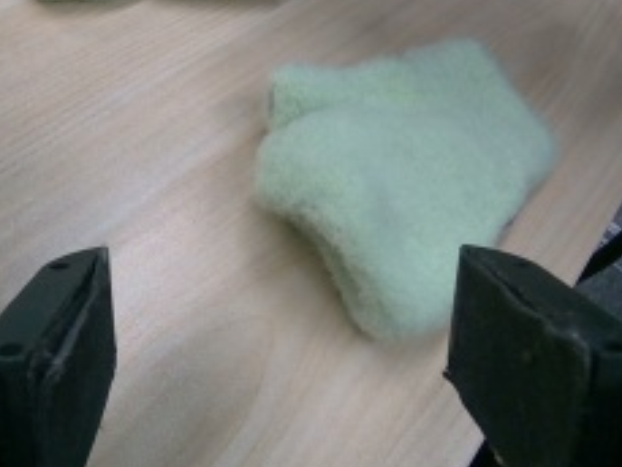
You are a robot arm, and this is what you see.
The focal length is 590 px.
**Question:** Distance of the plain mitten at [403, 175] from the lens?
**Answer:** Close to 175 millimetres.

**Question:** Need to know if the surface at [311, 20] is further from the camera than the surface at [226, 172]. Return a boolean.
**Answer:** True

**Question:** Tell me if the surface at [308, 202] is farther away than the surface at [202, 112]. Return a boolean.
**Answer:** False

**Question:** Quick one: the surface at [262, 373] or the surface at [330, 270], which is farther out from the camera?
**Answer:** The surface at [330, 270] is the more distant one.

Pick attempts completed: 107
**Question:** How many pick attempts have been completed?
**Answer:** 107 pick attempts have been completed.

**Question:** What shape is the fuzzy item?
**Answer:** Irregular, with rounded corners

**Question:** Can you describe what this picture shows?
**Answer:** A fuzzy pale-green fabric item, possibly a mitten or folded cloth, lies on a light wood-grain surface, with two black gripper jaws in the lower corners.

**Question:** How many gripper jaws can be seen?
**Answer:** Two gripper jaws can be seen.

